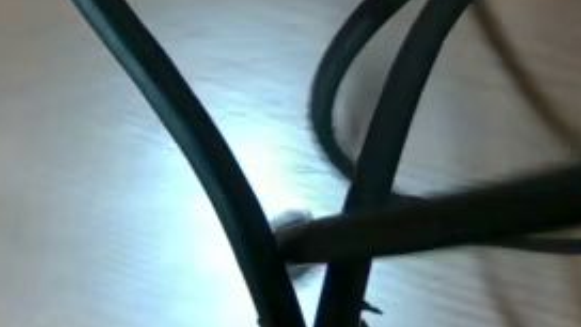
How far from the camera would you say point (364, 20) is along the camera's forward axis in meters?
0.19

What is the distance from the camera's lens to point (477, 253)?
20.8 centimetres

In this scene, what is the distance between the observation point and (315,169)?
20.8 centimetres

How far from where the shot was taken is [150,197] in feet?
0.73

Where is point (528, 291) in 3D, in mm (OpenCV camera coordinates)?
(72, 38, 210)

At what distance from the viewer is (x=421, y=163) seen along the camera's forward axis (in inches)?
7.87

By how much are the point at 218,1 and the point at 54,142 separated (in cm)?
7.4

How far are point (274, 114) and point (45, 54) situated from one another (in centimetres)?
7.3

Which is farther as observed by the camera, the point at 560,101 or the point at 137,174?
the point at 137,174

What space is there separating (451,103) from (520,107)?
1.8 centimetres

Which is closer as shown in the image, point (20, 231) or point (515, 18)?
point (515, 18)

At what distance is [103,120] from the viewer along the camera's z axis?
215 mm

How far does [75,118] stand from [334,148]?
8.2 centimetres

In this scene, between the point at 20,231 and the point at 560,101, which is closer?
the point at 560,101

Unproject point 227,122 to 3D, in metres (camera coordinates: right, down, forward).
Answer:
(-0.019, -0.012, 0.207)

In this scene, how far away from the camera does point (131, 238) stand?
231mm

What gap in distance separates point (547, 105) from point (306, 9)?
0.231 feet

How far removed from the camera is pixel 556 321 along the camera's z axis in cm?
21.2

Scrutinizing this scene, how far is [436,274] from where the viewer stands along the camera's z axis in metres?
0.21

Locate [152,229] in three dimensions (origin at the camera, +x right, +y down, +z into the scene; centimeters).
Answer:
(-4.5, 2.1, 22.8)
